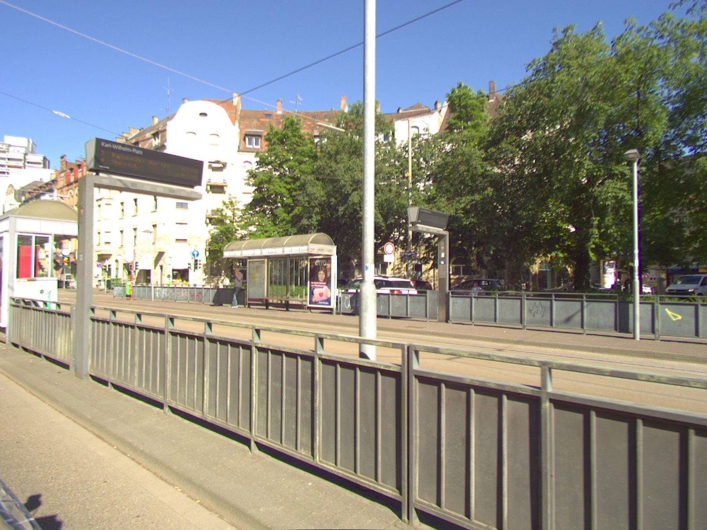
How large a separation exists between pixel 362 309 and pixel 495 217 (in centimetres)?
836

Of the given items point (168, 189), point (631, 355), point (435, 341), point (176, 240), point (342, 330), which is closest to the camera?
point (168, 189)

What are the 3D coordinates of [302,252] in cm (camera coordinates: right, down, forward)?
(-176, -42, 1518)

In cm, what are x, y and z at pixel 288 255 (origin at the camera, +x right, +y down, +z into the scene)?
(-235, -33, 1571)

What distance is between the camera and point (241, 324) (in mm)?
14523

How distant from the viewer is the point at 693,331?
372 inches

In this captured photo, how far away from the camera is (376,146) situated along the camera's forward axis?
2.81 metres

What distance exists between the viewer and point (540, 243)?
72.0 ft

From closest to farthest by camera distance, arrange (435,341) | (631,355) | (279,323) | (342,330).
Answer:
(631,355)
(435,341)
(342,330)
(279,323)

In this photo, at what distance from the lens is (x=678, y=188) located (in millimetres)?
15577

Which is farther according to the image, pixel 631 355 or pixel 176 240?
pixel 176 240

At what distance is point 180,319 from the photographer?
16191mm

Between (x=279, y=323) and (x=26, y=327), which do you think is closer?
(x=26, y=327)

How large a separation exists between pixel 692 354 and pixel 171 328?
12647mm

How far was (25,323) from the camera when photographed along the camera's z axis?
7690 millimetres

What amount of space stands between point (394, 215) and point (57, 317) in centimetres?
2149

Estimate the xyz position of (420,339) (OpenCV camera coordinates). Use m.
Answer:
(1.68, 1.81, 11.13)

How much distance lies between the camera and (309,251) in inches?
594

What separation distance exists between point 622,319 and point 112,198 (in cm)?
5863

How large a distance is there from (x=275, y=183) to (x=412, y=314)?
21.2 meters

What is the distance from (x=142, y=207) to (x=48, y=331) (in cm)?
4757

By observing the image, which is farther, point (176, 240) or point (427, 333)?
point (176, 240)

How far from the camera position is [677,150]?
16.7 meters
